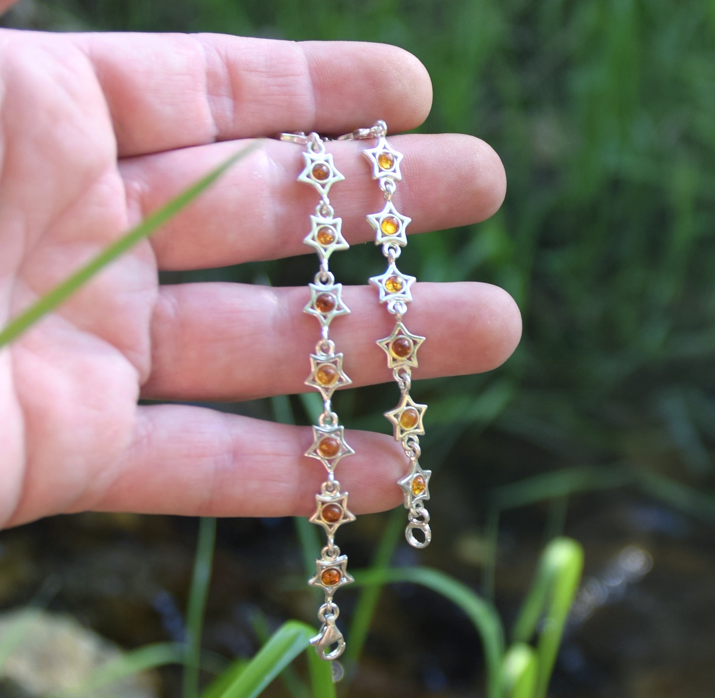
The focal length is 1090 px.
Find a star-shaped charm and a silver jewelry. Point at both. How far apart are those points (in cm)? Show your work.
Star-shaped charm: at (401, 347), depth ≈ 23.0 cm
Silver jewelry: at (327, 382), depth ≈ 23.1 cm
Offset in the image plane ≈ 1.7 cm
Depth offset = 23.1 - 23.0 = 0.1 cm
Total distance = sqrt(offset in the image plane^2 + depth offset^2) = sqrt(1.7^2 + 0.1^2) = 1.7 cm
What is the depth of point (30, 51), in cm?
22.4
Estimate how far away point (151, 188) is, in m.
0.24
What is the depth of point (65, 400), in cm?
22.1
